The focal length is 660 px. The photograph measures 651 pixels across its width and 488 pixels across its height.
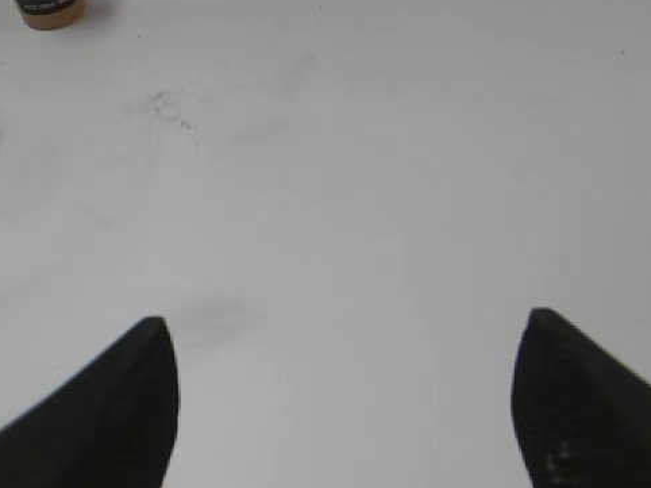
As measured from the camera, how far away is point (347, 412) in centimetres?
33.9

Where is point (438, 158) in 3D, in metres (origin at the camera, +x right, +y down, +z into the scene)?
(0.076, -0.057, 0.440)

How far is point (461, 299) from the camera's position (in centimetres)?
37.5

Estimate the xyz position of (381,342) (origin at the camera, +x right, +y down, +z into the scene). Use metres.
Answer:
(0.031, 0.054, 0.361)

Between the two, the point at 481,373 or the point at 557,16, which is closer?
the point at 481,373

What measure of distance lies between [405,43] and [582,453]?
0.455 m

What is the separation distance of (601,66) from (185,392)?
0.373 m

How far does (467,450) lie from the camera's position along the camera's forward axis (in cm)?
32.4

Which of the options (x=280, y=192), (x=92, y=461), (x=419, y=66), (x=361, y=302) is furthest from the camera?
(x=419, y=66)

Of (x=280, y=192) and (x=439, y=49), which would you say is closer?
(x=280, y=192)

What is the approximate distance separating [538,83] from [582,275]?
167 mm

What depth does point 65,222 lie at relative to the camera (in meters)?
0.420

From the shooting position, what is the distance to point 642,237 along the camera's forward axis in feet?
1.293

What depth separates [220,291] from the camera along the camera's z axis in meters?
0.385

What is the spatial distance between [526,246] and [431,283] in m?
0.064

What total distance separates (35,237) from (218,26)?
225 millimetres

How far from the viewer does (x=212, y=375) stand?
35.5 centimetres

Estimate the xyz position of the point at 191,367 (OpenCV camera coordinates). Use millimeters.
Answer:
(-71, 65, 359)

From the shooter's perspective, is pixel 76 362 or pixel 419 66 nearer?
pixel 76 362

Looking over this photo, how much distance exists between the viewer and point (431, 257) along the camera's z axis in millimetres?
392

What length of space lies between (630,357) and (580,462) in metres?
0.283

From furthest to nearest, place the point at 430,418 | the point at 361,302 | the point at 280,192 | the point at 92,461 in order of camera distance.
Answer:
the point at 280,192 → the point at 361,302 → the point at 430,418 → the point at 92,461

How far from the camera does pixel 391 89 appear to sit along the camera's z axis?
480 mm
